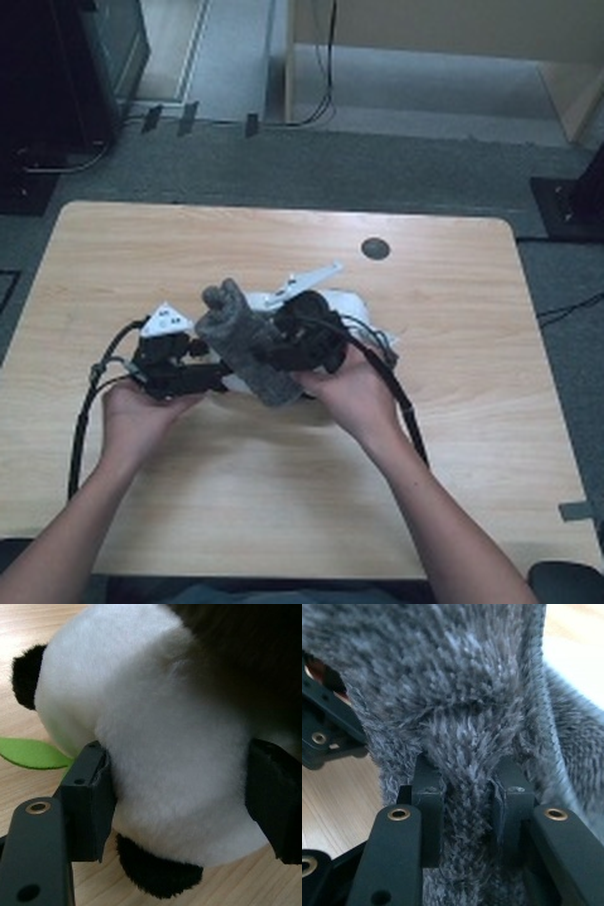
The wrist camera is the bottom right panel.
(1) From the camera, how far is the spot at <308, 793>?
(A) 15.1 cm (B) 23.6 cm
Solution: B
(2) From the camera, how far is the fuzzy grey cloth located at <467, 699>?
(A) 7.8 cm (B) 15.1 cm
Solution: A
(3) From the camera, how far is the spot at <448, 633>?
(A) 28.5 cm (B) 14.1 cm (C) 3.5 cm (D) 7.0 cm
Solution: D
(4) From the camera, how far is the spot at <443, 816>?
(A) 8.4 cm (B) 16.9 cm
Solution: A
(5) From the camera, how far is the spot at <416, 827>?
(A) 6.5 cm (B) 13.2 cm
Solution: A
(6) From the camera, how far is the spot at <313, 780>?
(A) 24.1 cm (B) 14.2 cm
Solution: A
